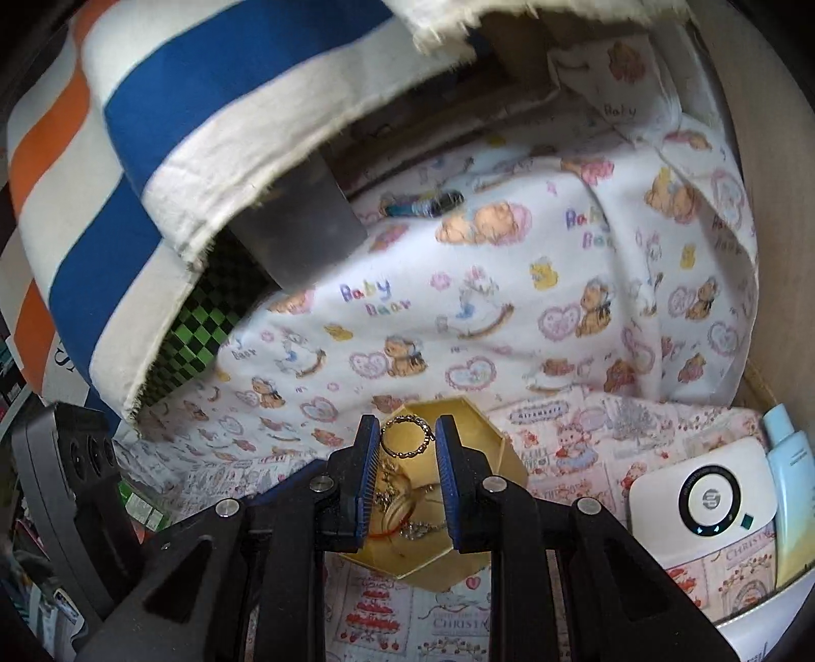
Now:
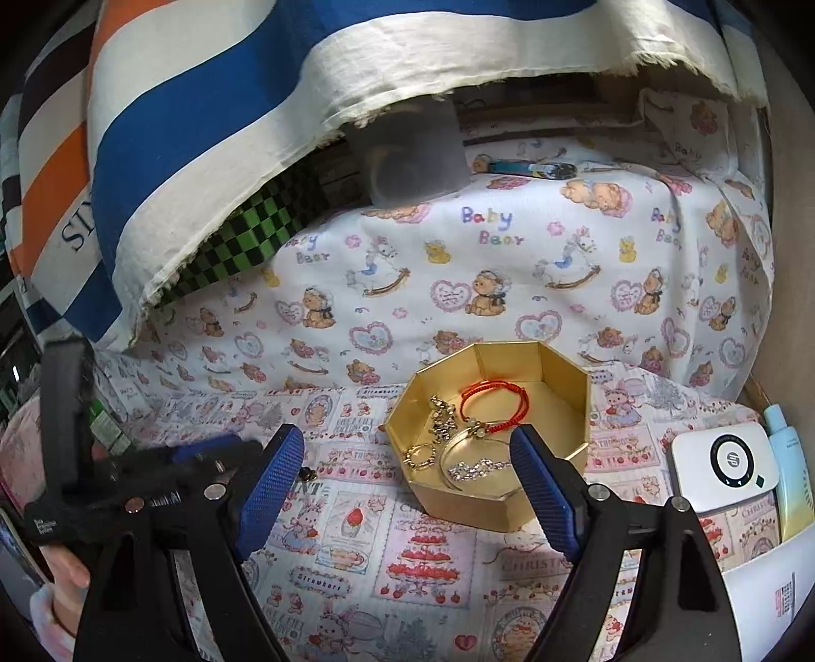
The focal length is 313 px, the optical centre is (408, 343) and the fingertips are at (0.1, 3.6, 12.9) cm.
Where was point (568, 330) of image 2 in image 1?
[504, 370]
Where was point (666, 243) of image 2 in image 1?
[598, 247]
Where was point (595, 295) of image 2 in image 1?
[519, 333]
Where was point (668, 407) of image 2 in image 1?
[634, 436]
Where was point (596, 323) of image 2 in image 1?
[533, 358]
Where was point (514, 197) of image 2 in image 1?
[389, 258]
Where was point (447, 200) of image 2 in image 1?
[328, 281]
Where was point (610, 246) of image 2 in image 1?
[517, 277]
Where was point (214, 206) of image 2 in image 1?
[146, 340]
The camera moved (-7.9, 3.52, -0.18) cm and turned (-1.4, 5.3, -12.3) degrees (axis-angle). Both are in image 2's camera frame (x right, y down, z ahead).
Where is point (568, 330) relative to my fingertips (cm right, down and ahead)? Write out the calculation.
In image 1: (504, 370)
Lens distortion: too large to triangulate
Depth ≈ 21.5 cm
Right of the camera ≈ 12.1 cm
Down from the camera ≈ -1.0 cm
From the fingertips = (right, down, depth) - fingertips = (12.1, -1.0, 21.5) - (0.1, 3.6, 12.9) = (12.0, -4.6, 8.6) cm
Would the fingertips close on that exact spot? no
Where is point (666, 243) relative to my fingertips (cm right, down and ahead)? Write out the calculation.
In image 1: (598, 247)
Lens distortion: too large to triangulate
Depth ≈ 15.2 cm
Right of the camera ≈ 17.8 cm
Down from the camera ≈ -6.9 cm
From the fingertips = (right, down, depth) - fingertips = (17.8, -6.9, 15.2) - (0.1, 3.6, 12.9) = (17.7, -10.5, 2.3) cm
Would the fingertips close on that exact spot? no
